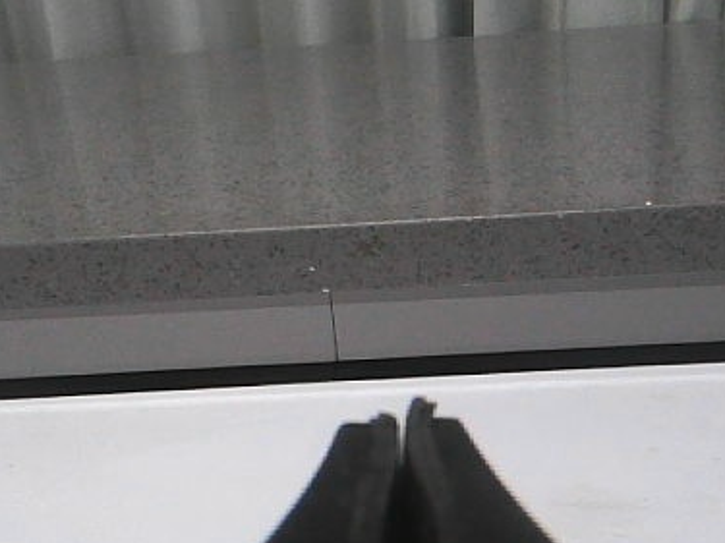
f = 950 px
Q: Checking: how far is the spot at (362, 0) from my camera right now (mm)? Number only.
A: 1057
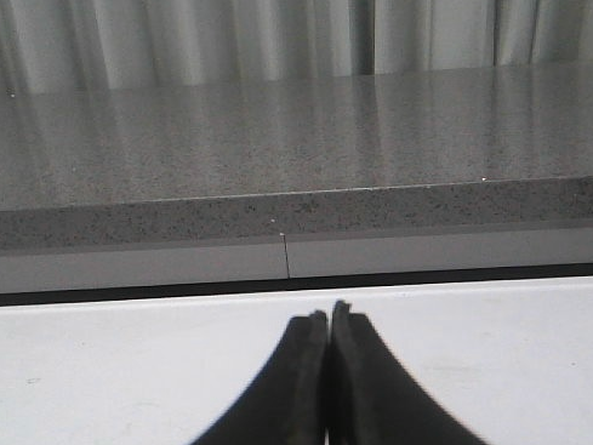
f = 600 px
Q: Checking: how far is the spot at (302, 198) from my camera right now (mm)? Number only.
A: 508
